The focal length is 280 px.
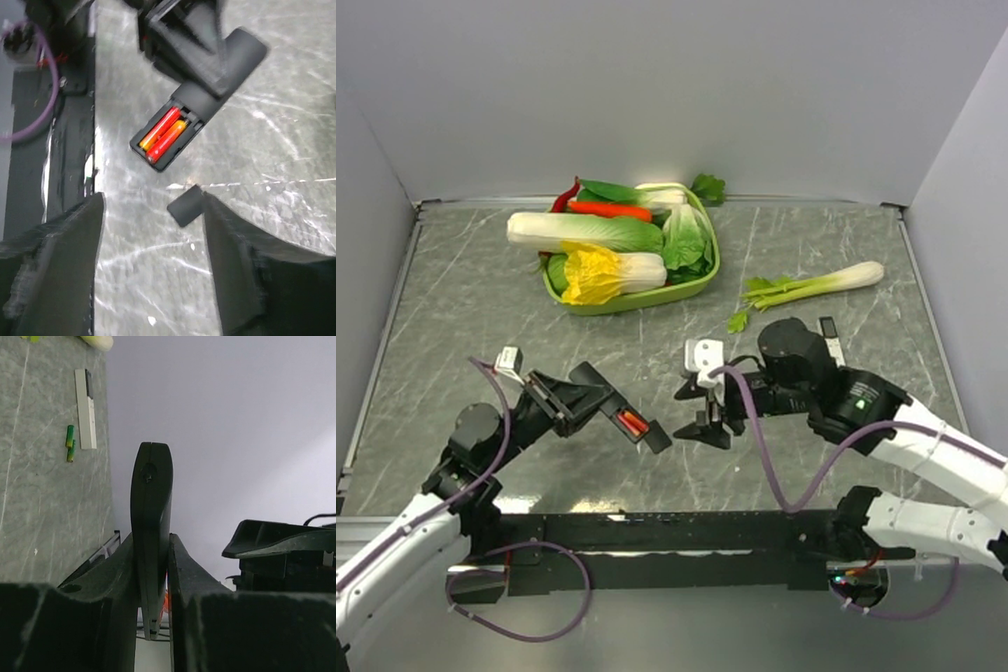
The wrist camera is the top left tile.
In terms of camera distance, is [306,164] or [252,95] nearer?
[306,164]

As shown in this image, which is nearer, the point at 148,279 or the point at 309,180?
the point at 148,279

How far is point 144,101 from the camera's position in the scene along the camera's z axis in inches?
17.21

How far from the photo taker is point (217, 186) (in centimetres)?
40.7

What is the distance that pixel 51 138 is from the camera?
404mm

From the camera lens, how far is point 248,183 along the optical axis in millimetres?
412

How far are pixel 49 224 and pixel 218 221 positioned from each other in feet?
0.211

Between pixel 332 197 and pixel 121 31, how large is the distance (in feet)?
1.425

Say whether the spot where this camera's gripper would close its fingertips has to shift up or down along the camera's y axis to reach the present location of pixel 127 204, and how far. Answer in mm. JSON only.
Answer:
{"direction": "down", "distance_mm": 33}

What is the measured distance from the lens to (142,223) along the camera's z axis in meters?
0.383

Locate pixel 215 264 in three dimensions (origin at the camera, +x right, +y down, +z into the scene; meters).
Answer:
(0.020, 0.040, 0.116)

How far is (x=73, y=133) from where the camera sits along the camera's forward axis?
0.411m

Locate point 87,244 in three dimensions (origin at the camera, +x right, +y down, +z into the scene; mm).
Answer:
(-35, 33, 119)

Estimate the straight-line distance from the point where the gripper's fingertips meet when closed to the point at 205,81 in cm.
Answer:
12.2

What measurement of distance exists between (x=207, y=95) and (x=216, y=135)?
206 mm

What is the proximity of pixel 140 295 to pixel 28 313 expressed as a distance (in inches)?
12.38

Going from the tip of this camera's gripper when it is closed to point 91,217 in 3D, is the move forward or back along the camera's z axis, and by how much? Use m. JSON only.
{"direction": "back", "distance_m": 0.023}

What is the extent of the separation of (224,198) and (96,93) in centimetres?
25.8

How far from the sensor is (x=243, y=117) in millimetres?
443

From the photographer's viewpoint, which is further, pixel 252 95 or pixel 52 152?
pixel 252 95

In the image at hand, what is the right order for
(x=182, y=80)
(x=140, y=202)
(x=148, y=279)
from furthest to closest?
(x=140, y=202) > (x=148, y=279) > (x=182, y=80)

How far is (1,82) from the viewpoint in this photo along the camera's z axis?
1.387 ft

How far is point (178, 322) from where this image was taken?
1.151 ft

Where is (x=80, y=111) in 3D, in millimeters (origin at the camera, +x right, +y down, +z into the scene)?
(-135, -87, 423)

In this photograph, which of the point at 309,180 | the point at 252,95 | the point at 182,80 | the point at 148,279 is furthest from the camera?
the point at 252,95

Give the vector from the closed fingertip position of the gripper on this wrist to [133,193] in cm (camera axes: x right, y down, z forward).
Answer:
(-4.0, 1.9, 24.5)

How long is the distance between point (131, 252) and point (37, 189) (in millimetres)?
158
